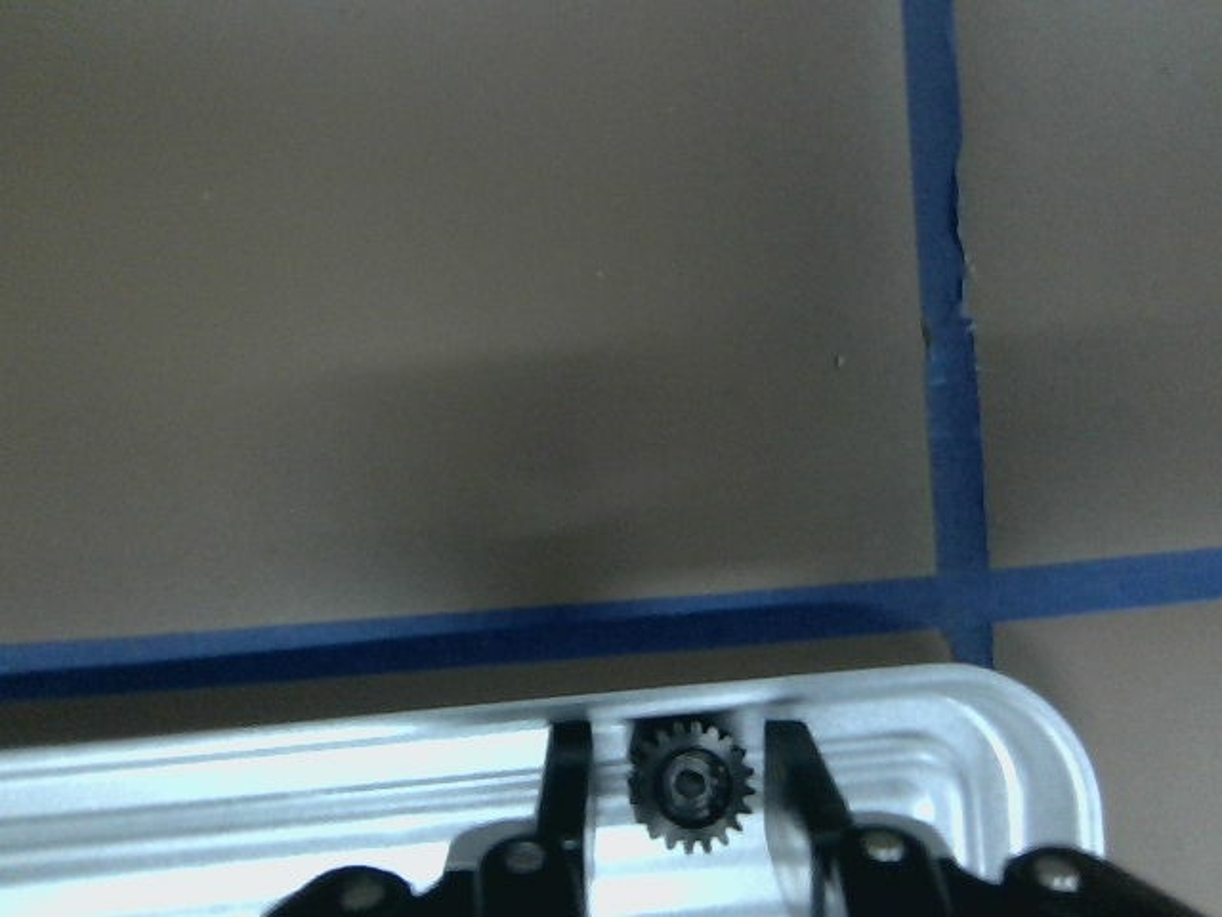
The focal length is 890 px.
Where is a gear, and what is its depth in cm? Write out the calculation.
Location: (690, 784)
Edge pixels: (692, 721), (692, 851)
Span in pixels = 851 - 721 = 130 px
Real span: about 2.0 cm
Distance from the camera = focal length * real span / span in pixels = 890 * 2.0 / 130 = 13.7 cm
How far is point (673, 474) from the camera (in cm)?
16.5
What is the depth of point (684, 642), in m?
0.165
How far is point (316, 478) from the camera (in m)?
0.162
